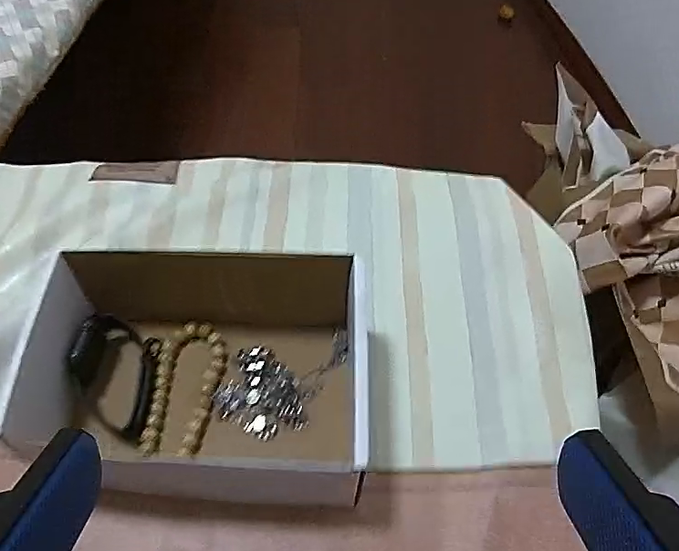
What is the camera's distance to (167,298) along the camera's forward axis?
330 millimetres

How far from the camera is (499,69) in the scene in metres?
1.366

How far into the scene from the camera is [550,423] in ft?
1.031

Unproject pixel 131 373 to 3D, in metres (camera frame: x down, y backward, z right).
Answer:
(0.061, -0.329, -0.128)

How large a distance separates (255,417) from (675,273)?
0.630 meters

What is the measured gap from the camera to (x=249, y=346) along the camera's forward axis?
1.124 ft

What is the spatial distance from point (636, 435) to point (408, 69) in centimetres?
102.3

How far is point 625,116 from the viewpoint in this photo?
1140mm

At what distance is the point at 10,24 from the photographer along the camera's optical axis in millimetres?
613

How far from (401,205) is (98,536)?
30.3cm

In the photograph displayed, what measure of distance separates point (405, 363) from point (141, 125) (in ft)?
3.481

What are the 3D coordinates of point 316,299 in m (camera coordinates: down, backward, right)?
(0.014, -0.330, -0.014)

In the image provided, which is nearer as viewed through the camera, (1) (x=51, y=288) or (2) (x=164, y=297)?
(1) (x=51, y=288)

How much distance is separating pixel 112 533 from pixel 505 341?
26.3cm

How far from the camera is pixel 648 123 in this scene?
1.049 m

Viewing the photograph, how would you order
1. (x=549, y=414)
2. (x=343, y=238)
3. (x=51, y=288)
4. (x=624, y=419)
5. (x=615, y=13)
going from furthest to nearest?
(x=615, y=13), (x=624, y=419), (x=343, y=238), (x=549, y=414), (x=51, y=288)

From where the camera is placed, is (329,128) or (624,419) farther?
(329,128)

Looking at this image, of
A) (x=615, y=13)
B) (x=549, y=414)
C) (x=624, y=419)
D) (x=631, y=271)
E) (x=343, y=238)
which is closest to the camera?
(x=549, y=414)

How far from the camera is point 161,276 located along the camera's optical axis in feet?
1.036

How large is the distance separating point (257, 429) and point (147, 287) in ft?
0.347

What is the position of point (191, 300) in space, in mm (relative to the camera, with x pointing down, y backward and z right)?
(15, -332, -89)

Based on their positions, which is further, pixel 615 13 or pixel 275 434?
pixel 615 13

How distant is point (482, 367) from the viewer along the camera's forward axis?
0.337 meters
